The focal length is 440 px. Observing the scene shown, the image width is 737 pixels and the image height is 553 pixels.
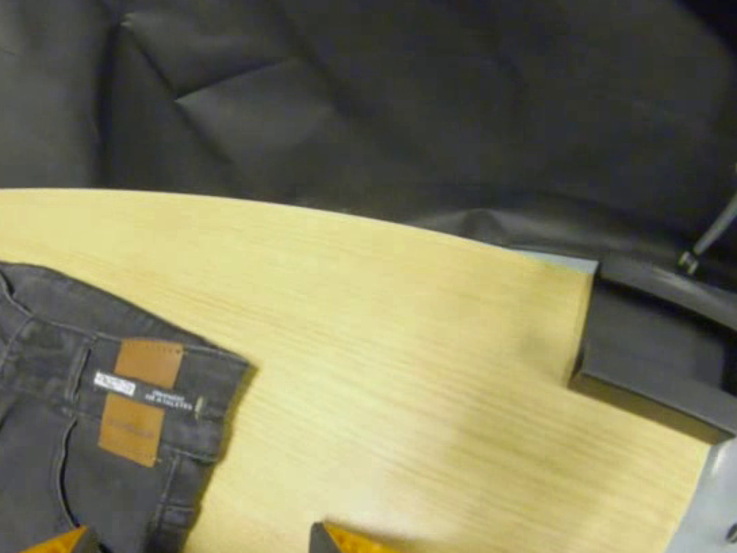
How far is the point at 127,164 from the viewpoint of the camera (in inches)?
23.81

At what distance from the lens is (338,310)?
0.666 ft

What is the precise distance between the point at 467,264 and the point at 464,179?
0.754m

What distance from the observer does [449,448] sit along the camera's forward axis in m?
0.161

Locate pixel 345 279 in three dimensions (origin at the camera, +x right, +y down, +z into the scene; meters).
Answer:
(-0.011, 0.002, 0.213)

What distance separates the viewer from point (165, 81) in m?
0.620

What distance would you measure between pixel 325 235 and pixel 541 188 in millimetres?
833

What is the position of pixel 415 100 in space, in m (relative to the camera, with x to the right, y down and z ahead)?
(0.111, -0.352, 0.725)

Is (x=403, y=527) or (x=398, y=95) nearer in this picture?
(x=403, y=527)

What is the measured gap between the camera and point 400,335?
7.54 inches

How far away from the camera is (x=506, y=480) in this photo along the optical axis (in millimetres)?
151

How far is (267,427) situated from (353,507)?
5.5 cm

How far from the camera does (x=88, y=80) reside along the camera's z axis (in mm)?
489

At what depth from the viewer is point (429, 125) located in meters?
0.776

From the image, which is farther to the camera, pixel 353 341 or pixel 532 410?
pixel 353 341

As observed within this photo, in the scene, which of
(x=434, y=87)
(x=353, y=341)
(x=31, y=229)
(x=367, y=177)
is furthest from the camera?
(x=367, y=177)

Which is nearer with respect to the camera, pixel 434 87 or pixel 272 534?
pixel 272 534

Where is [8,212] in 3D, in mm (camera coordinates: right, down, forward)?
(-351, -97, 331)

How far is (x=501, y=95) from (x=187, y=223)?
2.176 feet

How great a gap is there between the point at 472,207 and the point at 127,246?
856mm

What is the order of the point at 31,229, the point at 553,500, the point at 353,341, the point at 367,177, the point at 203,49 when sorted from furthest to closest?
the point at 367,177, the point at 203,49, the point at 31,229, the point at 353,341, the point at 553,500

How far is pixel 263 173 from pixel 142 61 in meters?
0.358

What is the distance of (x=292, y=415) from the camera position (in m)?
0.176
